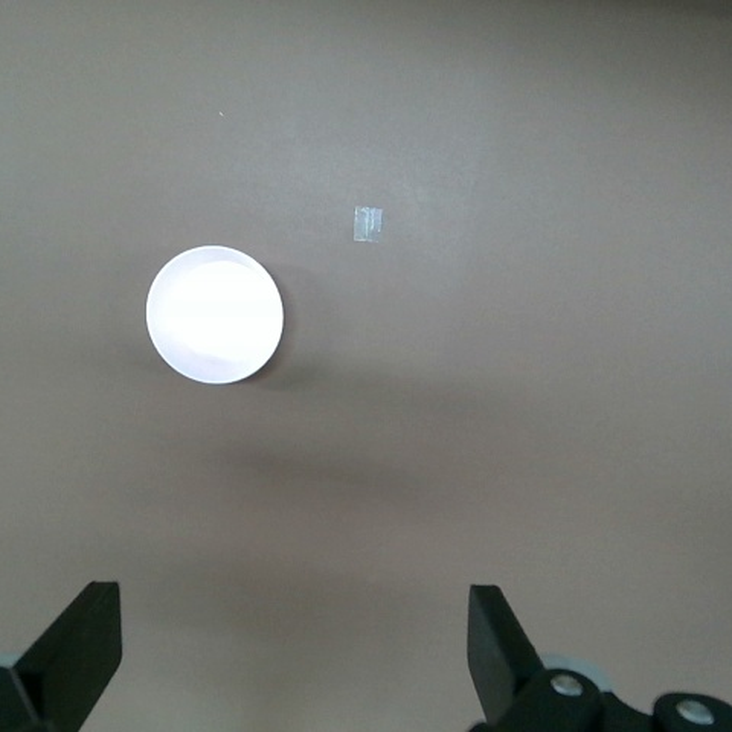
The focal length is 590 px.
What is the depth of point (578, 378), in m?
0.563
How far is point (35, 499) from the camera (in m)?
0.601
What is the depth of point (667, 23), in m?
0.497
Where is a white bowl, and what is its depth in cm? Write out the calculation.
Pixel: (215, 314)
Opposite edges: (145, 315), (282, 315)
Apparent size = 282 - 145 = 137 px
Actual size: about 12.4 cm
Depth = focal length * actual size / apparent size = 590 * 12.4 / 137 = 53.4 cm
